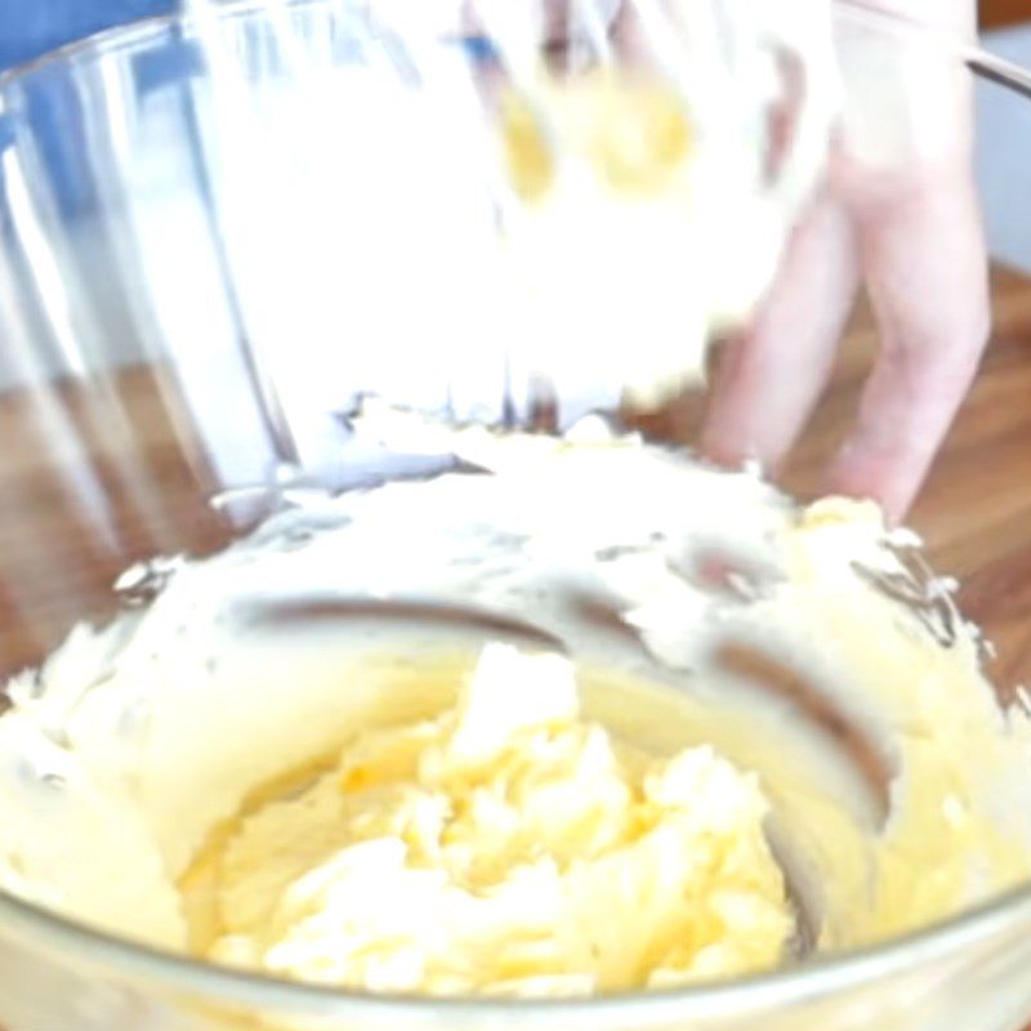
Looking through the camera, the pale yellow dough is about 62.6 cm away.
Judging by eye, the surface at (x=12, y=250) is 67.4 cm from the camera.
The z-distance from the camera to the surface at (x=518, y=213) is 69.3 cm.
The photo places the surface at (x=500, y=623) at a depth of 71.4 cm.
